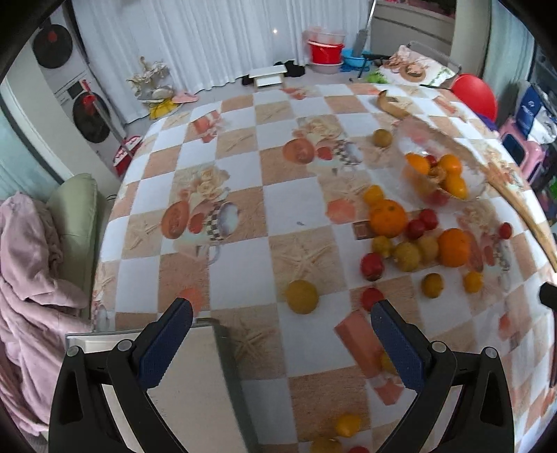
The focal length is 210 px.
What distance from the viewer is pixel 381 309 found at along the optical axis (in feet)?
0.311

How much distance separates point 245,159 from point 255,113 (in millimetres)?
120

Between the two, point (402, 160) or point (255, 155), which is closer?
point (402, 160)

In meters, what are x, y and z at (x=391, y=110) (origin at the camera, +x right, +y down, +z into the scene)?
(0.190, -0.219, 0.284)

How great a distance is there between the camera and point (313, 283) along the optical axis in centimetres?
18.3

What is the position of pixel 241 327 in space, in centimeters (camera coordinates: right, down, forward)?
(-3.4, 7.6, 17.2)

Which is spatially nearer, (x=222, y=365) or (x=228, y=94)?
(x=222, y=365)

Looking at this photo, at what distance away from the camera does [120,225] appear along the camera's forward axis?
23.7 centimetres

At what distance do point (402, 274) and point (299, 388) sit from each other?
0.135 metres

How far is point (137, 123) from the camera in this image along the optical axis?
163.6 centimetres

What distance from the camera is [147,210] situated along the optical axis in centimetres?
24.5

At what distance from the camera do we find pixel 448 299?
15.4 centimetres

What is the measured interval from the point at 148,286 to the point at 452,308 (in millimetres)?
312

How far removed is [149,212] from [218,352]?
0.203m

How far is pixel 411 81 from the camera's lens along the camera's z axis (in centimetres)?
68.1

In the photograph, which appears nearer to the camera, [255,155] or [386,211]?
[386,211]

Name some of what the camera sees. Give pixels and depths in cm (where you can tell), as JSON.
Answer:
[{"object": "yellow plum", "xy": [302, 296], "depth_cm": 16.1}, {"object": "flat silver tray", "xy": [195, 383], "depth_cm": 14.1}, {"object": "glass bowl", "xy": [411, 139]}]

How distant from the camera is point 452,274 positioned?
164 millimetres
